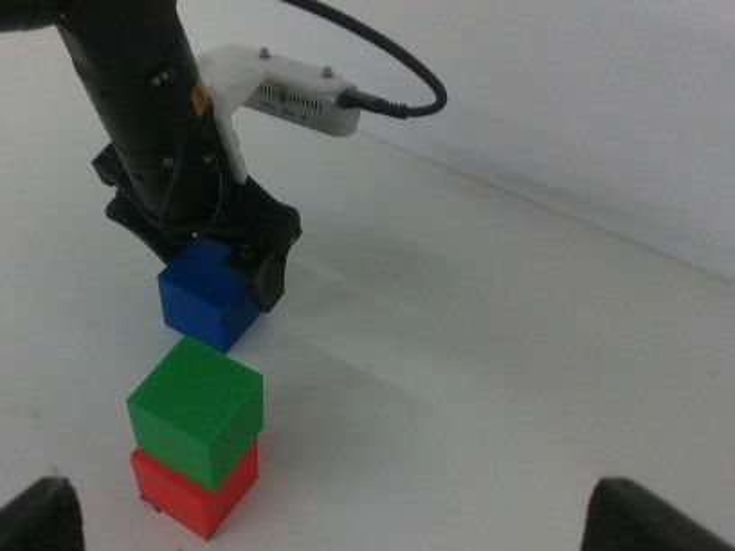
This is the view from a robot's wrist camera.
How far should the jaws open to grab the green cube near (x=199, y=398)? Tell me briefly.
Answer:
In reality, the green cube near (x=199, y=398) is 66 millimeters wide.
